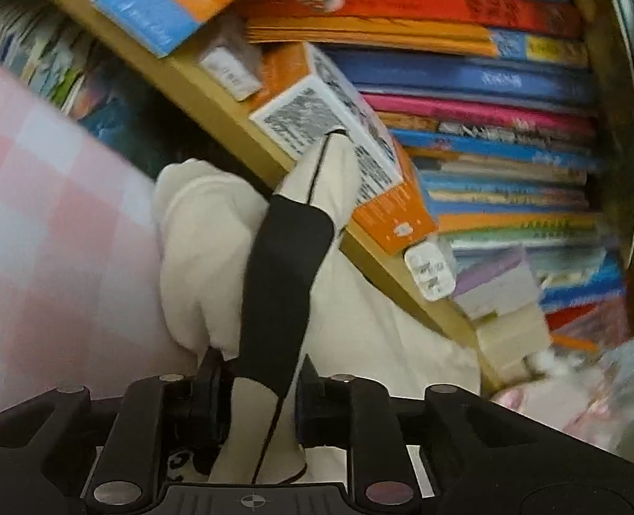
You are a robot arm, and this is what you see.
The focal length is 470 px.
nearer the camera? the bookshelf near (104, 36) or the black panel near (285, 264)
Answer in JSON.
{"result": "black panel"}

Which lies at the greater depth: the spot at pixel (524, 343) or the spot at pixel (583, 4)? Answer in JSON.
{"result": "spot at pixel (524, 343)"}

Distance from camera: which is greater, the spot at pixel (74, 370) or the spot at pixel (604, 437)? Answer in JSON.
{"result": "spot at pixel (604, 437)"}

